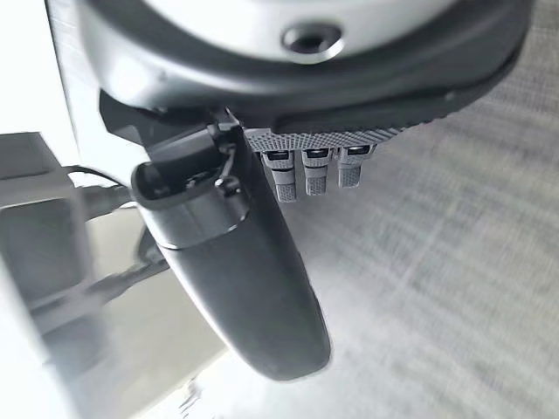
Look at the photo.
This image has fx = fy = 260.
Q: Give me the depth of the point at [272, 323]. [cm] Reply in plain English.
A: The range from the camera to the point at [272, 323] is 7.6 cm.
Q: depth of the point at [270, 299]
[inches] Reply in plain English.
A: The camera sees the point at [270, 299] at a depth of 2.9 in.
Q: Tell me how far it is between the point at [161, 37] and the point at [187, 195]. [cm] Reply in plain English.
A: The Euclidean distance from the point at [161, 37] to the point at [187, 195] measures 2.8 cm.
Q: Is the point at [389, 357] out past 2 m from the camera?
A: nope
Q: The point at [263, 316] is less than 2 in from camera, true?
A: nope
